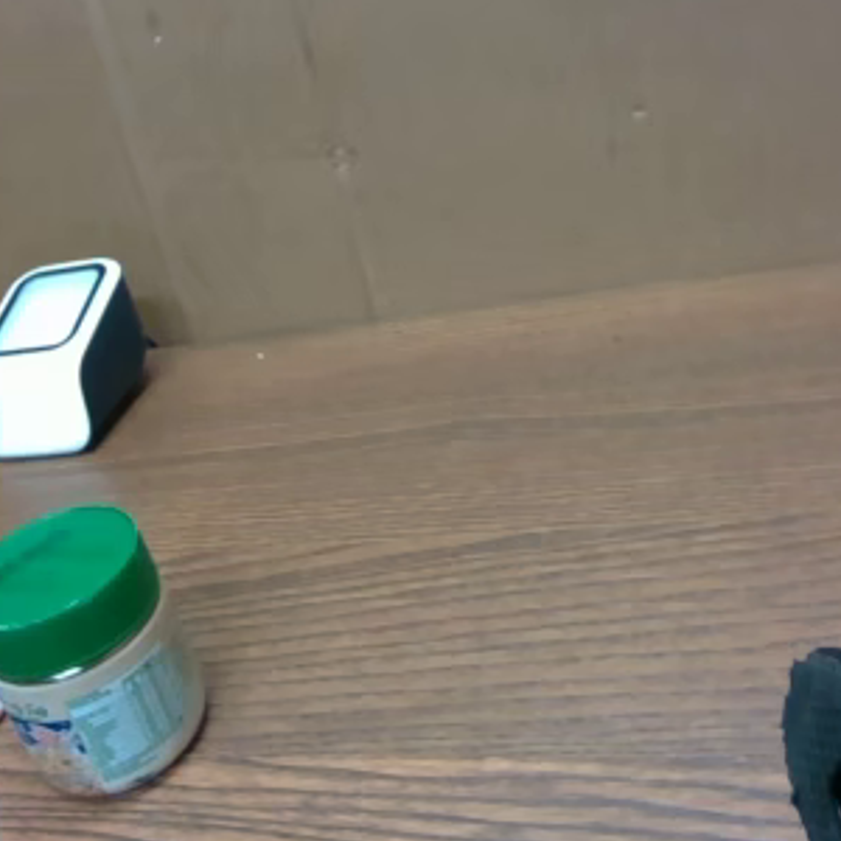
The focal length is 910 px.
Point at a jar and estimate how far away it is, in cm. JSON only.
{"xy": [65, 612], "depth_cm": 29.1}
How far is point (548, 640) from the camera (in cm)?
34.4
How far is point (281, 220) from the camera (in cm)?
64.4
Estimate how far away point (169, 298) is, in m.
0.693
